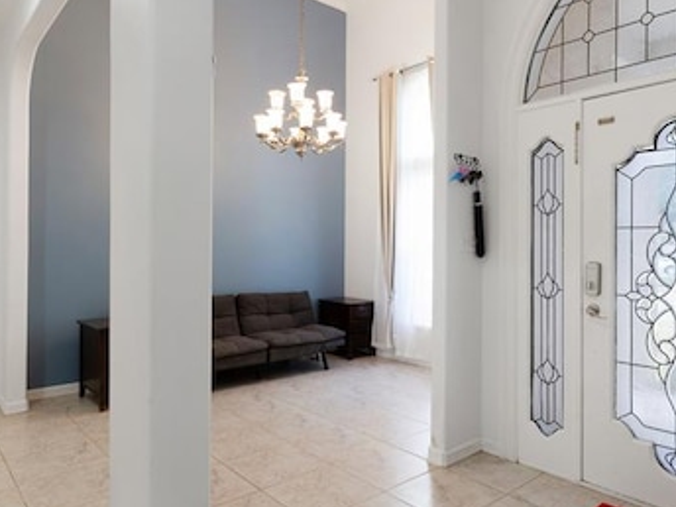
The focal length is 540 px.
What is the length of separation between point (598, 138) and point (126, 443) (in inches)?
102

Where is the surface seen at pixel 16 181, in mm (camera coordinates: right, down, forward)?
(-2455, -562, 4465)

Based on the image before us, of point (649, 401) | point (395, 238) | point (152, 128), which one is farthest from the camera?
point (395, 238)

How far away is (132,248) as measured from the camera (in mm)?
1940

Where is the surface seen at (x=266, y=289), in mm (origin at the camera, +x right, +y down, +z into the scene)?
(-769, 405, 6182)

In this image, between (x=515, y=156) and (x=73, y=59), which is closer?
(x=515, y=156)

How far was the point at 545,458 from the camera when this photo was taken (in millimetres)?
2991

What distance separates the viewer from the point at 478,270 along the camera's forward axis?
329 centimetres

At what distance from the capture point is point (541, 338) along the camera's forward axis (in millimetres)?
3048

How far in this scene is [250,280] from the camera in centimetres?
606

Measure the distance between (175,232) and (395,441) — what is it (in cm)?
239

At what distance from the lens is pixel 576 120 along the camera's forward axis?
2.79m

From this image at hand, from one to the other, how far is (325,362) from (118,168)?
4.08m

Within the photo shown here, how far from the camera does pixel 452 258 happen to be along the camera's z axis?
10.3 ft

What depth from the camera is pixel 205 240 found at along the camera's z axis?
1.93 m

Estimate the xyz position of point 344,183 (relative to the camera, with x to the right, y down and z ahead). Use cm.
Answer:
(13, -89, 684)

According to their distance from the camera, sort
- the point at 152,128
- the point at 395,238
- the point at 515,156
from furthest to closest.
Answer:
the point at 395,238 → the point at 515,156 → the point at 152,128

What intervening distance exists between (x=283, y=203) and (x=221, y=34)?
1.89 m

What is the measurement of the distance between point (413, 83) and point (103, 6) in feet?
10.1

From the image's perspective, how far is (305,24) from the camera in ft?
20.9

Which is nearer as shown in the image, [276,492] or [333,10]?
[276,492]

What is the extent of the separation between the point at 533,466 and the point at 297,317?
136 inches
